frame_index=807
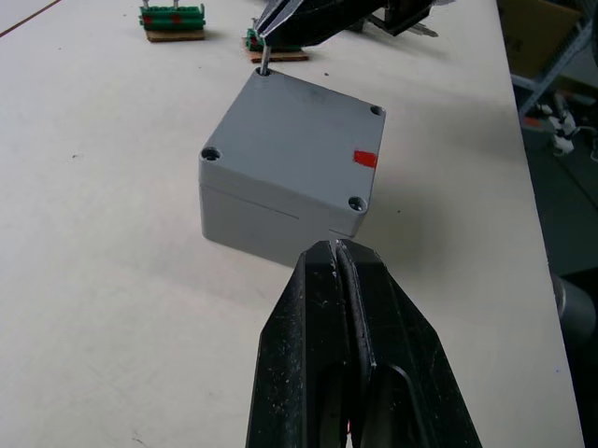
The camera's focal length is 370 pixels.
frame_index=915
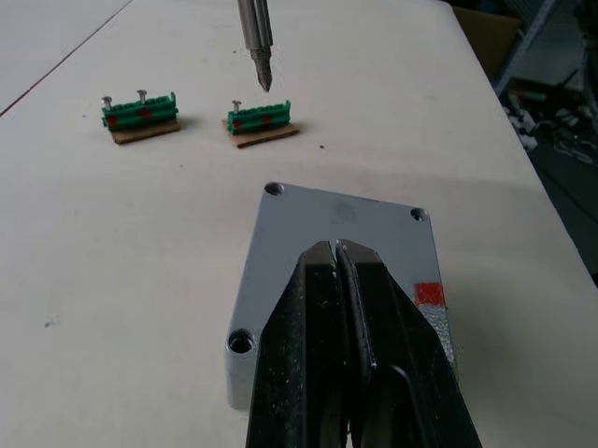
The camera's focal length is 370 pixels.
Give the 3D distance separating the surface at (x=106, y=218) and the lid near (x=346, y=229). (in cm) roughly 13.5cm
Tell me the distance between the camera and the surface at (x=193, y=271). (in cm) roughly 18.5cm
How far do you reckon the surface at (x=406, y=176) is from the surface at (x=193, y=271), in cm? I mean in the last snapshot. roughly 15.9cm
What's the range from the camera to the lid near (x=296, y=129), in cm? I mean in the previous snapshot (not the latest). roughly 16.9cm
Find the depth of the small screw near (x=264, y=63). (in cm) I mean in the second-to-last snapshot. roughly 18.5cm
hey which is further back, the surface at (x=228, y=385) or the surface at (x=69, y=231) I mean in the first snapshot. the surface at (x=69, y=231)
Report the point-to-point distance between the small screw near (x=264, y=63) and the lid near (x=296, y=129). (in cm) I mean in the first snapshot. roughly 4.4cm
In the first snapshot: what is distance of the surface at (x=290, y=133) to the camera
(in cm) roughly 16.7cm
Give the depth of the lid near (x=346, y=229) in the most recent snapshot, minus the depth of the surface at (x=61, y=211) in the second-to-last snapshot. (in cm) -3.3cm
